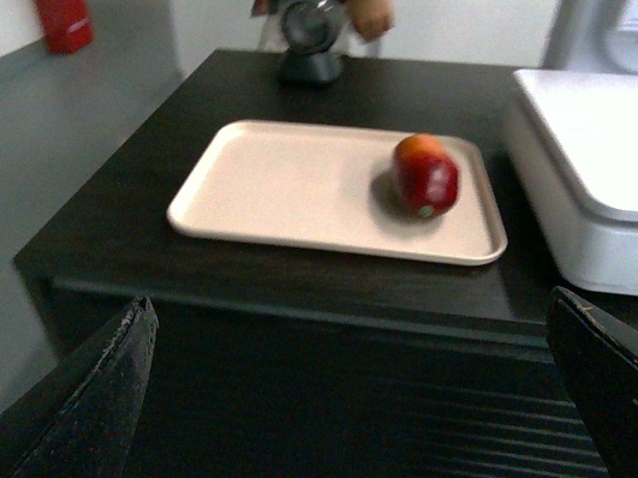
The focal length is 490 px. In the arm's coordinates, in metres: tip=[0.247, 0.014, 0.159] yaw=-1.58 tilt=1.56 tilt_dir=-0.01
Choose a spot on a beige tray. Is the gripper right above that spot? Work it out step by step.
Beige tray: pixel (272, 178)
Spot straight below the gripper: below the picture
Error right in the picture ≈ -0.041 m
Error up in the picture ≈ 0.379 m
Picture right, in the arm's axes = (cos(yaw), sin(yaw)) = (cos(-1.58), sin(-1.58)) = (-0.009, -1.000)
Picture up, in the arm's axes = (-sin(yaw), cos(yaw)) = (1.000, -0.009)
Move = error right × picture right + error up × picture up = -0.041 × (-0.009, -1.000) + 0.379 × (1.000, -0.009) = (0.379, 0.038) m
Target = tip + move = (0.247, 0.014) + (0.379, 0.038) = (0.626, 0.052) m
Distance to move = √(0.379² + 0.038²) = 0.381 m
Lined up (within 0.02 m)? 0.381 ≥ 0.02, so no
